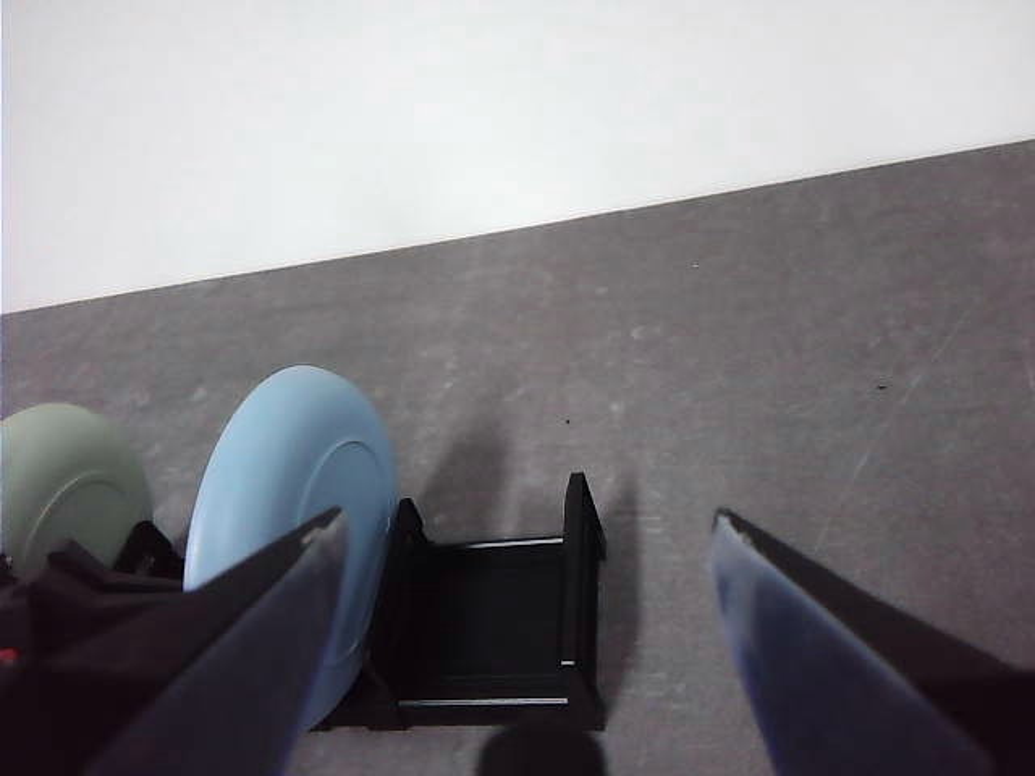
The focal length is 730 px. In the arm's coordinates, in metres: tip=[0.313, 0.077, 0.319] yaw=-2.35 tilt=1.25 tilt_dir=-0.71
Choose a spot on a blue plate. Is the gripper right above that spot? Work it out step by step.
Blue plate: at (303, 448)
Going straight down, the gripper lands: below the image
Error right in the image ≈ -0.124 m
Error up in the image ≈ 0.144 m
Image right, in the arm's axes = (cos(yaw), sin(yaw)) = (cos(-2.35), sin(-2.35)) = (-0.703, -0.711)
Image up, in the arm's axes = (-sin(yaw), cos(yaw)) = (0.711, -0.703)
Move = error right * image right + error up * image up = -0.124 * (-0.703, -0.711) + 0.144 * (0.711, -0.703) = (0.190, -0.013) m
Goal = tip + move = (0.313, 0.077) + (0.190, -0.013) = (0.503, 0.064) m
Length of the move = sqrt(0.190^2 + (-0.013)^2) = 0.190 m
Lined up (within 0.02 m)? 0.190 >= 0.02, so no
